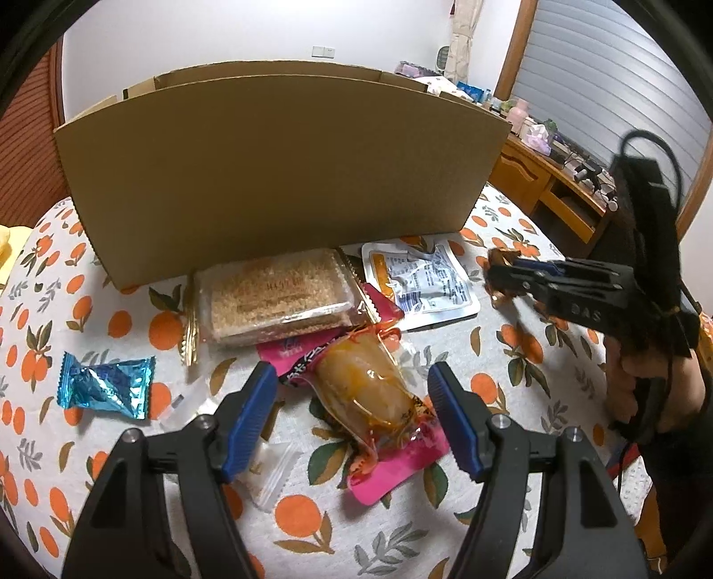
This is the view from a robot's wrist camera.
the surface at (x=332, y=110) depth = 11.7 cm
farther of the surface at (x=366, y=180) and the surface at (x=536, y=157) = The surface at (x=536, y=157)
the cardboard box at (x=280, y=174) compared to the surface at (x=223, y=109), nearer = The surface at (x=223, y=109)
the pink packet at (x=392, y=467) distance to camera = 10.3 cm
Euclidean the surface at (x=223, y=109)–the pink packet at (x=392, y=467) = 17.8 cm
